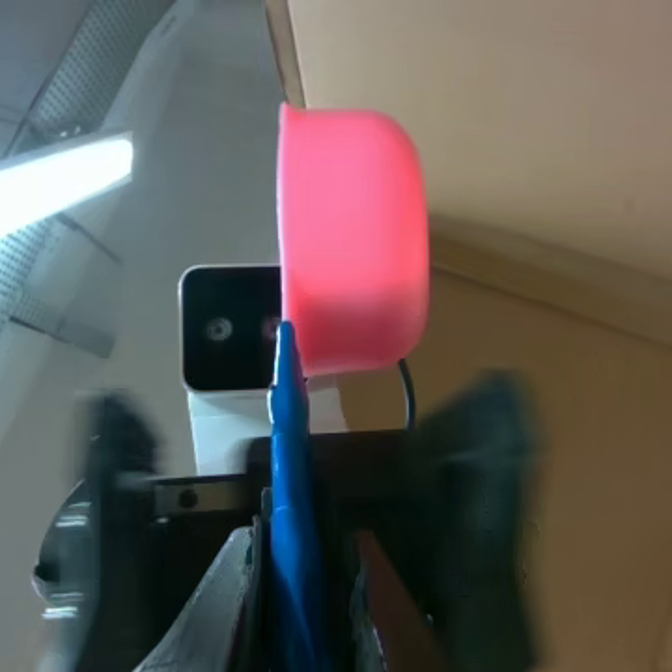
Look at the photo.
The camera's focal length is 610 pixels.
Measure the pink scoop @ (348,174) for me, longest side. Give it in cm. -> Roughly 6.4cm at its longest.
